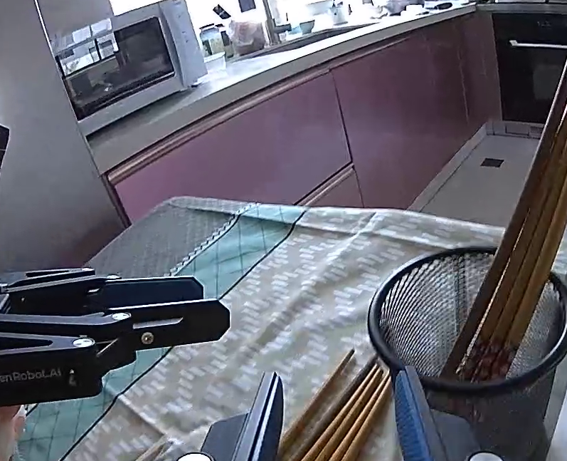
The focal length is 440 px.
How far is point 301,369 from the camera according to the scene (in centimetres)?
29.6

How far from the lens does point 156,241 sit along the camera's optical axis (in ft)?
1.768

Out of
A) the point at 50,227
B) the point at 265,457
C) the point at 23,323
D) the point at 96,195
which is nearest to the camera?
the point at 265,457

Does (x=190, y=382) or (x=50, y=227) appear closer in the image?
(x=190, y=382)

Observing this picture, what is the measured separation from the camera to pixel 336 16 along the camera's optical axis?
1973 millimetres

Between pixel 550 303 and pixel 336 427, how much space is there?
146 mm

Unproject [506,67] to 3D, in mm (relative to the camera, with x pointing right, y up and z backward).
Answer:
(1189, 933, -2063)

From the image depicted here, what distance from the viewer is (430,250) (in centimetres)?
36.2

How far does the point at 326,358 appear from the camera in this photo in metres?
0.298

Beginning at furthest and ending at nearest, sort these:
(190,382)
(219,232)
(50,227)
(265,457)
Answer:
(50,227)
(219,232)
(190,382)
(265,457)

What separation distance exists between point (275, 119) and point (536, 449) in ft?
3.285

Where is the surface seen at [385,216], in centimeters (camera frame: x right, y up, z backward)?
(9.9, 1.4, -41.6)

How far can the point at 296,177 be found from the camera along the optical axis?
1.172 m

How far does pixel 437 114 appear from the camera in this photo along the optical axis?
1.833m

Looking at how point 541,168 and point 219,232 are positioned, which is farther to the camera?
point 219,232

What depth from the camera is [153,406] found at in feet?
0.994

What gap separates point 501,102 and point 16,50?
2.379 m

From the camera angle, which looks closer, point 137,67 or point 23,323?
point 23,323

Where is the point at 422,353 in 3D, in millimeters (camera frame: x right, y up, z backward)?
(68, -60, -201)

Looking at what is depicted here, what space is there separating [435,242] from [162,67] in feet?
2.913

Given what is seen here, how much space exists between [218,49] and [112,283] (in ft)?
5.072

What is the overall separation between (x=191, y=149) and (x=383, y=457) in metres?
0.798

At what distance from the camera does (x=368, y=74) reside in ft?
4.533
